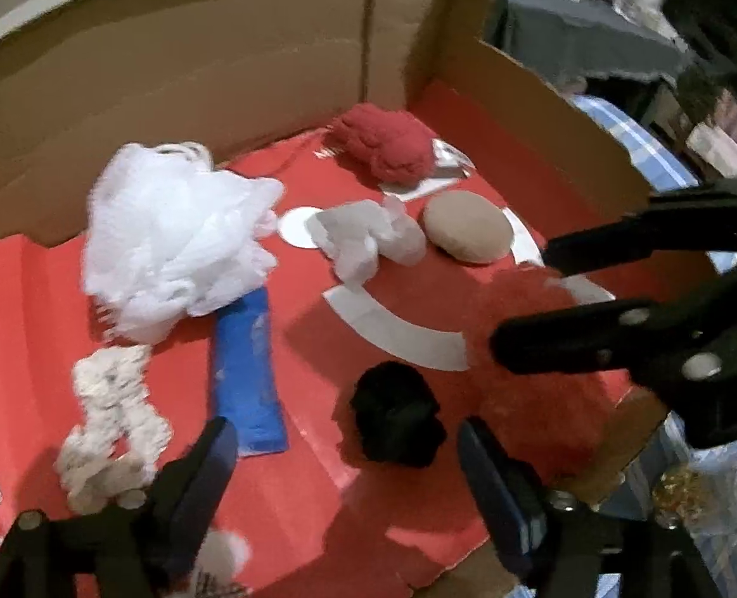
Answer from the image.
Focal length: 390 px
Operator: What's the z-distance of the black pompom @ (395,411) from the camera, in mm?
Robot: 134 millimeters
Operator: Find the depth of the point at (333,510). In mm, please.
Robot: 140 millimeters
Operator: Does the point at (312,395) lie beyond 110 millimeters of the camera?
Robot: yes
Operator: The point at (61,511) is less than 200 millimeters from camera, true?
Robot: yes
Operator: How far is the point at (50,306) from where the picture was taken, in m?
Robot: 0.16 meters
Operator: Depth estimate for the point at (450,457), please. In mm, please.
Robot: 156 millimeters
